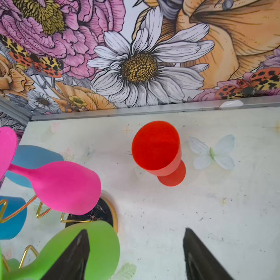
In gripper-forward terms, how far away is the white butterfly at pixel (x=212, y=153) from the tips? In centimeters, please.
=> ~27.2 centimeters
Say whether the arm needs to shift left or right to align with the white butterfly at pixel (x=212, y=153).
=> right
